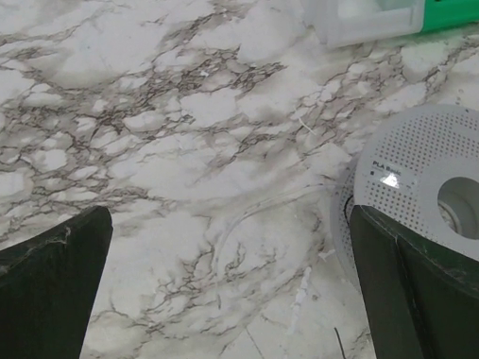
[request] If the photo were flipped horizontally, which side would the white bin at 358,22 be on, left or right?
A: right
B: left
[reply] B
[request] If the wrist turned the camera away from the white bin at 358,22, would it be turning left or right?
A: left
B: right
[reply] A
[request] Which side of the frame, left or right, holds the perforated white spool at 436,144?
A: left
B: right
[reply] B
